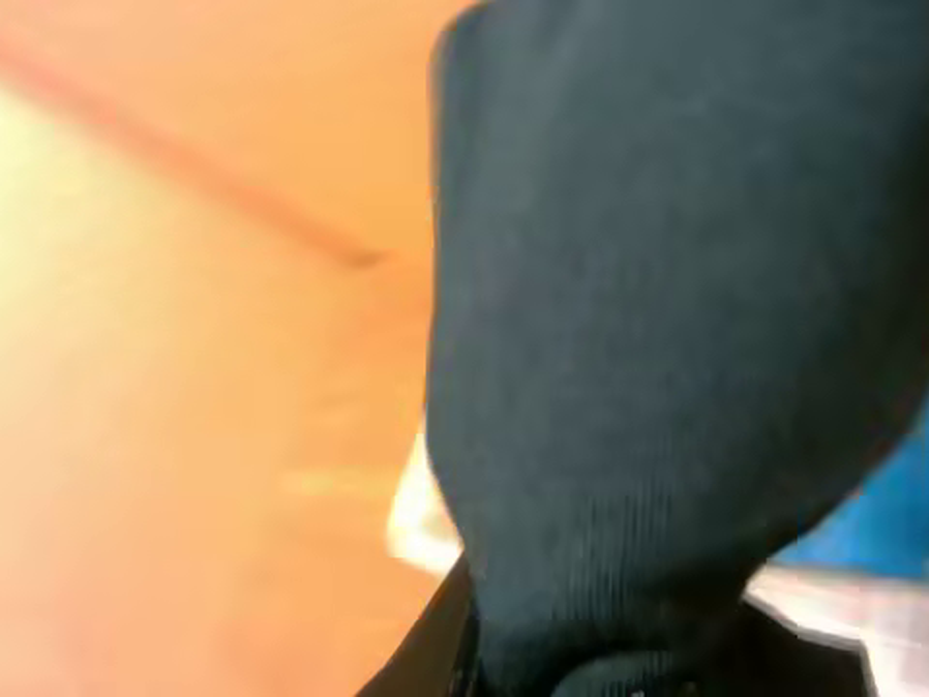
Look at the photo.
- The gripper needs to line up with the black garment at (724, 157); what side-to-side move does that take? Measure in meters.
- right: 0.019m
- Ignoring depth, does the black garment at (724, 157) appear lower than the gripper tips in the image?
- no
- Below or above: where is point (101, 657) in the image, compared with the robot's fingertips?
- below
